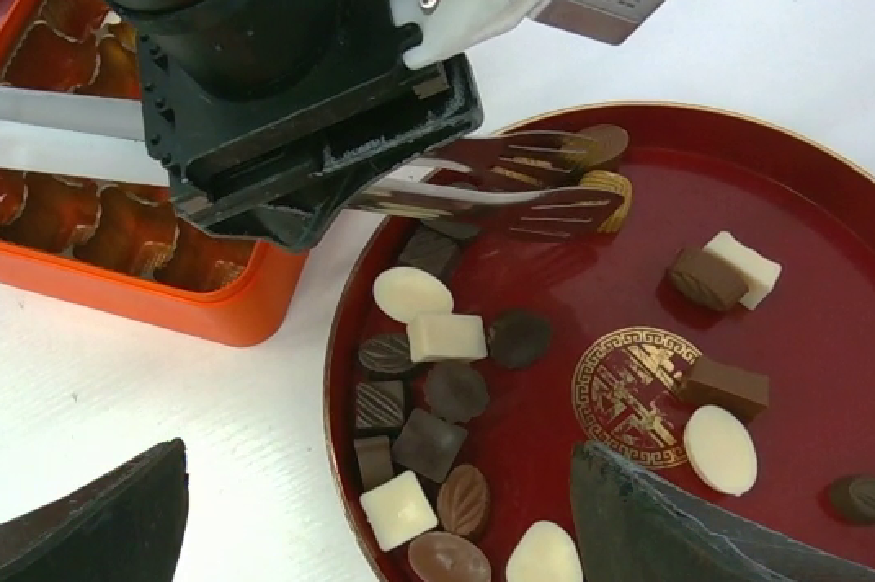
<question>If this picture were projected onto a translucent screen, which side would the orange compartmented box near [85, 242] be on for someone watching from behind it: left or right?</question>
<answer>Right</answer>
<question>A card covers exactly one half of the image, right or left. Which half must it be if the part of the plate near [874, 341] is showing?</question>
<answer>Left</answer>
